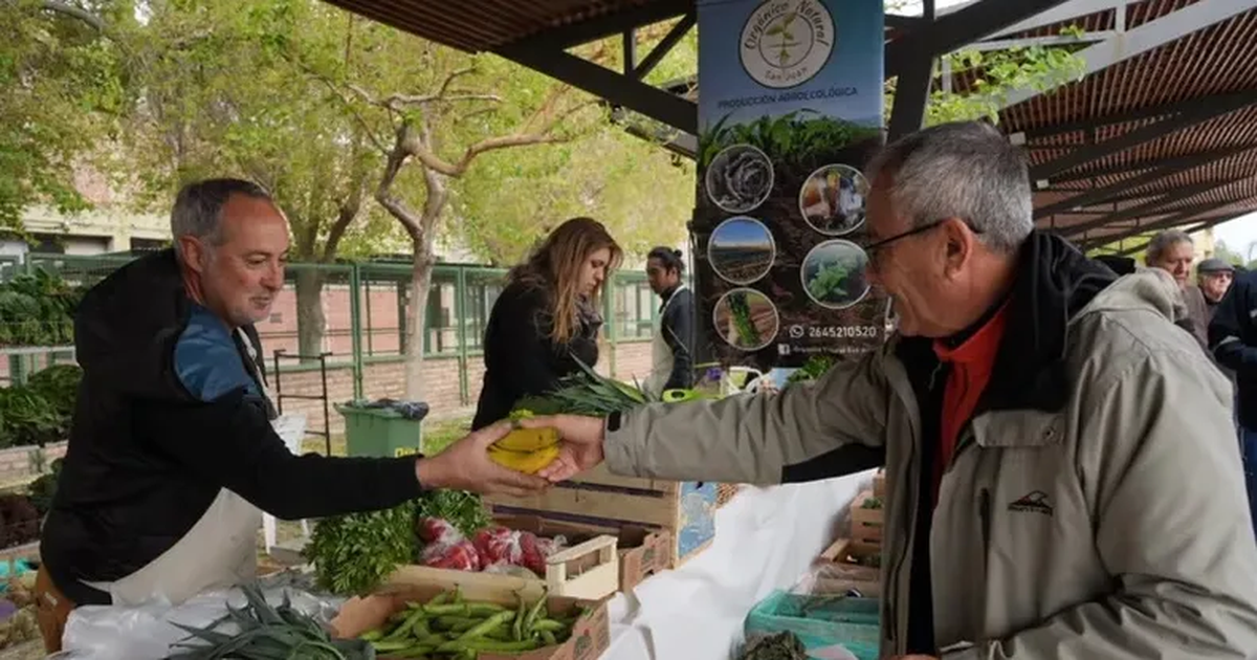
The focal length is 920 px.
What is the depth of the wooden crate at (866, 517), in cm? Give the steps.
Edges: (866, 491), (866, 542)
Physical span ≈ 30.5 cm
Span in pixels = 542 - 491 = 51 px
Depth = focal length · physical span / span in pixels = 920 · 30.5 / 51 = 550.2 cm
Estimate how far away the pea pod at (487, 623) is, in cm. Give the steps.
Edges: (465, 639), (512, 610)
Physical span ≈ 14.2 cm
Span in pixels = √((512 - 465)² + (639 - 610)²) = 55 px
Depth = focal length · physical span / span in pixels = 920 · 14.2 / 55 = 237.5 cm
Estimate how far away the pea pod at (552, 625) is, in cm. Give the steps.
Edges: (533, 625), (566, 626)
Physical span ≈ 8.4 cm
Span in pixels = √((566 - 533)² + (626 - 625)²) = 33 px
Depth = focal length · physical span / span in pixels = 920 · 8.4 / 33 = 234.2 cm
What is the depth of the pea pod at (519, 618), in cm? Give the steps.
Edges: (522, 600), (517, 640)
Physical span ≈ 10.4 cm
Span in pixels = √((522 - 517)² + (640 - 600)²) = 40 px
Depth = focal length · physical span / span in pixels = 920 · 10.4 / 40 = 239.2 cm
